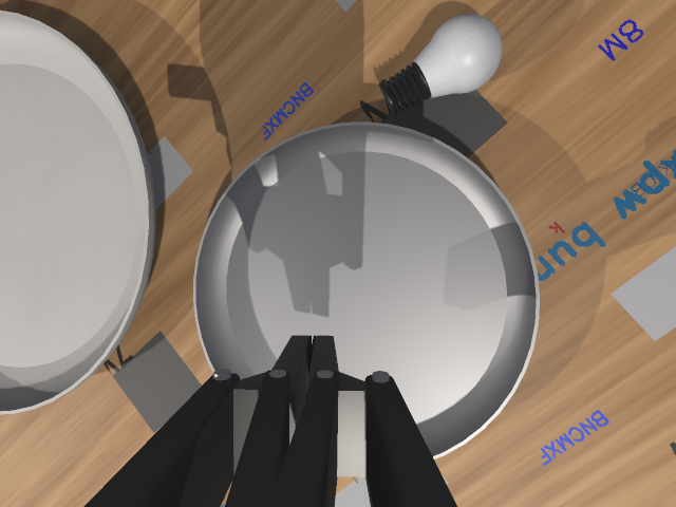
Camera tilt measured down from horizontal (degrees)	77
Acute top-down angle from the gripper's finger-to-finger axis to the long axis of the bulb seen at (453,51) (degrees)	28
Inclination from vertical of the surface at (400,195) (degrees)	90
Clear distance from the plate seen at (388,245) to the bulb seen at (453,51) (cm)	0.5
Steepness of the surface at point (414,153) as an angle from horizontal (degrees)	40
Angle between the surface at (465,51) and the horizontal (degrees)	18
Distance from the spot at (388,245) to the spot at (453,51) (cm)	8.4
